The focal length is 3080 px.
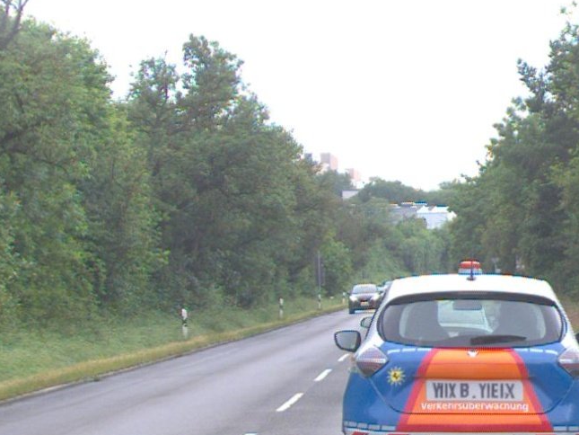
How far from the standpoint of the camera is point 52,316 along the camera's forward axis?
75.7 m

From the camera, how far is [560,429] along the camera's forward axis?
19065 mm

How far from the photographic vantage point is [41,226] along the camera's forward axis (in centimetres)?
7525

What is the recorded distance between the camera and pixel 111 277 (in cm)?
7771

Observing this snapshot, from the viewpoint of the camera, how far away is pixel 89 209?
254 ft
